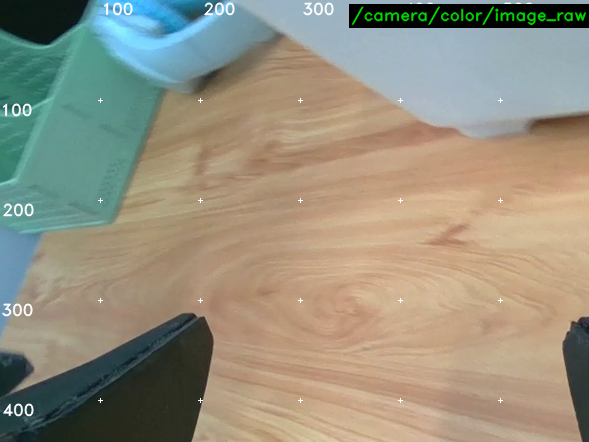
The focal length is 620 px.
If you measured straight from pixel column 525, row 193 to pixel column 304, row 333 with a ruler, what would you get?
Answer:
About 14.3 cm.
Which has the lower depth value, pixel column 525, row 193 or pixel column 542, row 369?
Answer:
Pixel column 542, row 369.
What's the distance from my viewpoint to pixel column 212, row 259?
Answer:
About 44.9 cm.
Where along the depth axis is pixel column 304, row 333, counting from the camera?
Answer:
About 34.1 cm.
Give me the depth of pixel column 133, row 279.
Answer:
About 53.1 cm.
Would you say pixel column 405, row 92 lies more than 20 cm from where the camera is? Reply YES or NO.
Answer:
YES.
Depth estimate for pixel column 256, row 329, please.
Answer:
About 37.5 cm.
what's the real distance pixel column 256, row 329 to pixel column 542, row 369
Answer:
About 19.1 cm.
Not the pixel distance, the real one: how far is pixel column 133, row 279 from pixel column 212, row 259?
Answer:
About 11.3 cm.
